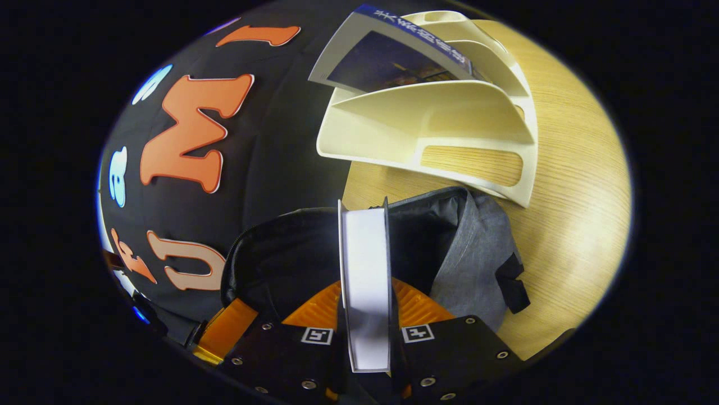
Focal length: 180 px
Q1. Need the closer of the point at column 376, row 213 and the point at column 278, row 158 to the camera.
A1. The point at column 376, row 213

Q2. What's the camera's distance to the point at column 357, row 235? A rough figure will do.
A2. 5 in

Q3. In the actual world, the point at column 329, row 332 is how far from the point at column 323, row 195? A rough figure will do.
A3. 20 in

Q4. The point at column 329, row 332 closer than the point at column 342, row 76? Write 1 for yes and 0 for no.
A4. 1

